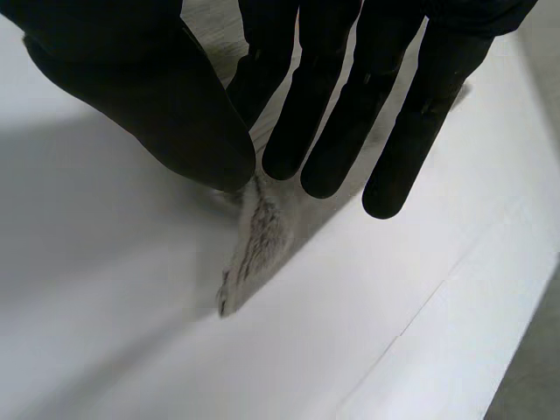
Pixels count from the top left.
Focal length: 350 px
Which object has the greater depth, the spot at pixel column 556, row 251 or the spot at pixel column 346, row 215? Tell me briefly.
The spot at pixel column 556, row 251, I'd say.
Quick one: depth of the spot at pixel column 157, row 327? Tell me briefly.
Looks like 169 millimeters.
The spot at pixel column 453, row 128 is how far from the camera? Tell me briefly.
369 millimeters or so.
What's the distance to the spot at pixel column 292, row 185 from the camera position? Tell me briefly.
Close to 226 millimeters.
What's the depth of the spot at pixel column 339, row 375 in this frame? Tell me briefly.
228 millimeters or so.
Is the spot at pixel column 347, row 186 less than 500 millimeters away from where the picture was taken?
Yes.
Tell me the distance between the spot at pixel column 453, row 128 and the spot at pixel column 556, row 251. Tell me briefly.
Looks like 290 millimeters.
Measure the straight-line distance from the spot at pixel column 347, row 186 to the spot at pixel column 339, row 375. Tell me briefly.
Just about 132 millimeters.
